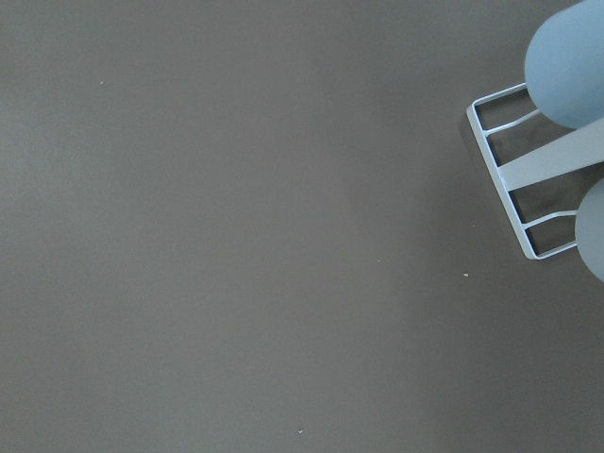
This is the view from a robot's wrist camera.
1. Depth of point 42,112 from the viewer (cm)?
36.5
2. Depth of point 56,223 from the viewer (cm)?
36.0
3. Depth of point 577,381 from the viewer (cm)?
33.7
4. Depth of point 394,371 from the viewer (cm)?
34.3
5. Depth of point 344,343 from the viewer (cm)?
34.5
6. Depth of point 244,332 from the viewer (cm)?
34.9
